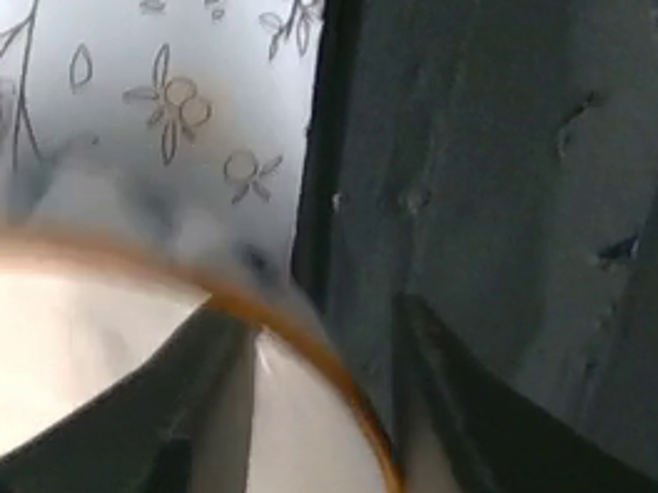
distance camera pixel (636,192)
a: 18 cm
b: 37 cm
a

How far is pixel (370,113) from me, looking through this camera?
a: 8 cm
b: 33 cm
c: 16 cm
c

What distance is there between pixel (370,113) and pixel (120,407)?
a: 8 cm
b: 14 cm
a

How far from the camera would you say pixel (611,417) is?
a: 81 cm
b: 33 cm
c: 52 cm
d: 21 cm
d

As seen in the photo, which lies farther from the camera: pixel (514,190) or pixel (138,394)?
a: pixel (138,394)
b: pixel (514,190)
b

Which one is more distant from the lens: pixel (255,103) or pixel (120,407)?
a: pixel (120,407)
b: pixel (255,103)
b

